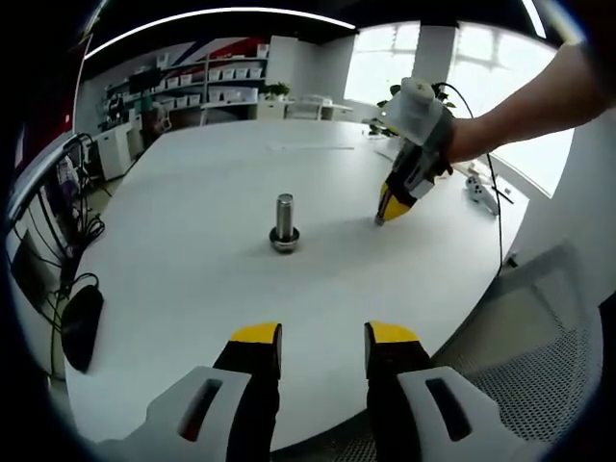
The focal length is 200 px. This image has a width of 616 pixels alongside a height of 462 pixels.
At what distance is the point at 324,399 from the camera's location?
4.92 inches

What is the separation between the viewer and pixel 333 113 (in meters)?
2.988

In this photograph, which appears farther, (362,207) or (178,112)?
(178,112)

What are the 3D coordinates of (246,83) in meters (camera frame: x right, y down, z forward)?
(-1.860, -3.898, 3.953)

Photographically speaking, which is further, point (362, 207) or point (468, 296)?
point (362, 207)

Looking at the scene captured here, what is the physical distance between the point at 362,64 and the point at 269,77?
2329mm

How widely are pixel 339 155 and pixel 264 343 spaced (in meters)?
0.586

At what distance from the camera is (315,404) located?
0.121m

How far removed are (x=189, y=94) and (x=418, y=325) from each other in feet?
19.600

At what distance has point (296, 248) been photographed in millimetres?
255

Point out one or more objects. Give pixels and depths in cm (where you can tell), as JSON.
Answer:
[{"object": "dark computer mouse", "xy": [81, 327]}, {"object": "table", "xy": [192, 278], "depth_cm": 19.5}, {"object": "stud", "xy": [284, 221], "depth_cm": 22.6}]

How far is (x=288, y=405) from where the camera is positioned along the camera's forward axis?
0.385 feet

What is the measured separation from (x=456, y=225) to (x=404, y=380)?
0.423 metres

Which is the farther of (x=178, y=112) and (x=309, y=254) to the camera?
(x=178, y=112)

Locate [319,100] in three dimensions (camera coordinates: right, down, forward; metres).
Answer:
(0.000, -2.226, 2.873)

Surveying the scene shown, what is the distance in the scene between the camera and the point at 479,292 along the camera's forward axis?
0.753ft

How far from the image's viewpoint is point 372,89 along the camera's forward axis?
3770mm

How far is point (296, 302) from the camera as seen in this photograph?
0.645 ft
